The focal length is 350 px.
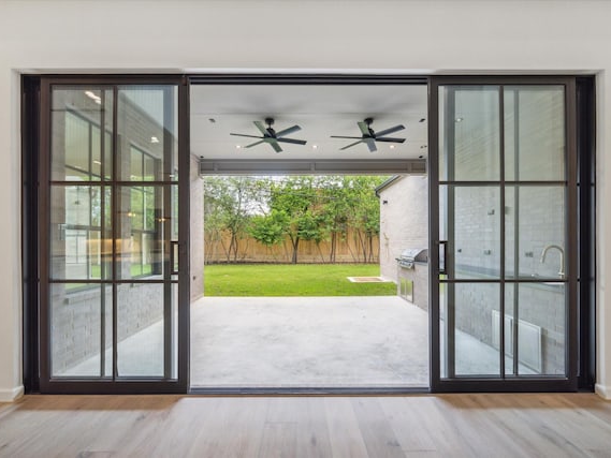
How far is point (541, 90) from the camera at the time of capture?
2.62 meters

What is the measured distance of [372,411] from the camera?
7.52ft

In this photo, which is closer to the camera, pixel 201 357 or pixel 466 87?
pixel 466 87

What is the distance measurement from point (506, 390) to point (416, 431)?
0.93 meters

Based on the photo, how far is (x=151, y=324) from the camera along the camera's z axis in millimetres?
2543

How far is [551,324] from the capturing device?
2.60 meters

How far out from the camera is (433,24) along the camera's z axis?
8.16ft

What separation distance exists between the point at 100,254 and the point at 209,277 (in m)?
8.51

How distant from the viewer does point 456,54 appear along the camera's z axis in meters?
2.50

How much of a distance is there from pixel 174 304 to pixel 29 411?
43.6 inches

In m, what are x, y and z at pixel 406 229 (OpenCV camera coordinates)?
(2.47, 0.00, 8.63)

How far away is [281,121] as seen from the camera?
5.21 meters

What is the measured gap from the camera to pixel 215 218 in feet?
43.5

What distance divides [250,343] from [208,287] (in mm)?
5511

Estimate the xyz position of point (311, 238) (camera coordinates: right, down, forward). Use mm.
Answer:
(241, 381, 13766)

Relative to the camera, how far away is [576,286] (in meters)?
2.59

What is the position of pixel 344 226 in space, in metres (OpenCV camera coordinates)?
(1.52, -0.09, 13.90)

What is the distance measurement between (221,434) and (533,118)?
9.92 feet

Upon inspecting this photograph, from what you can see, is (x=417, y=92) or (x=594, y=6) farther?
(x=417, y=92)

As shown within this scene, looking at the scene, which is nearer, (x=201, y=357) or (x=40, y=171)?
(x=40, y=171)

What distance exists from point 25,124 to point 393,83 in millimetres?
2717
